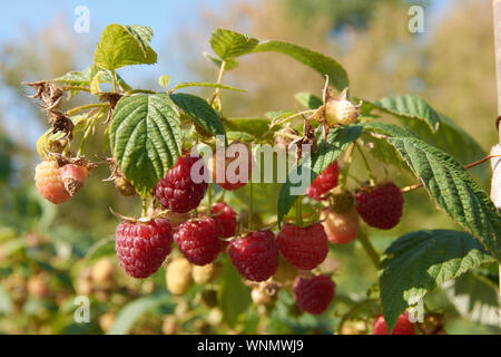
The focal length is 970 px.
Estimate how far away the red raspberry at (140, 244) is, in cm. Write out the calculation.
Edges: (144, 221), (144, 278)
Real span ≈ 2.0 cm
Span in the image = 278 − 221 = 57 px
Distance = focal length × real span ÷ span in the image = 970 × 2.0 ÷ 57 = 34.0 cm
